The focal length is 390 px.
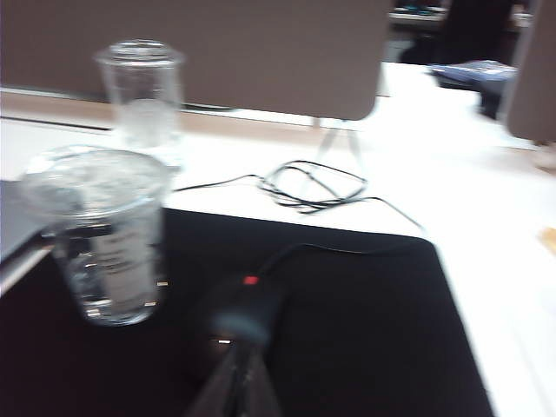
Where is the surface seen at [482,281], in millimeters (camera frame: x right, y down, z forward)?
(179, 67, 357)

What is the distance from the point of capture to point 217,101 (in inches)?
27.85

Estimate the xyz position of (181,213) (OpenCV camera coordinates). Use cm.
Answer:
(-11.0, 0.7, 42.6)

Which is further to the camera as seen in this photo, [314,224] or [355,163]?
[355,163]

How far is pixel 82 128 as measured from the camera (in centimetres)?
64.1

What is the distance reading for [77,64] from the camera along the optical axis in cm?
72.1

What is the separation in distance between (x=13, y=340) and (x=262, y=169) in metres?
0.342

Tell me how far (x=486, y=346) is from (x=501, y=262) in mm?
120

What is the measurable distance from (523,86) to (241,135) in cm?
44.3

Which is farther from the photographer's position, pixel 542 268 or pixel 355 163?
pixel 355 163

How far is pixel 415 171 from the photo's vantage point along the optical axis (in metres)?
0.560

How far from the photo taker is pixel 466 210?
0.469 meters

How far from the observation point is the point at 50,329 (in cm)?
28.3

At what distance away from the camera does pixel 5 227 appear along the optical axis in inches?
14.22

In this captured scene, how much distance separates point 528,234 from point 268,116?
46.7 cm

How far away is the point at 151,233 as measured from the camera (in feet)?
0.877

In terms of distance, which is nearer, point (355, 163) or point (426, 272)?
point (426, 272)
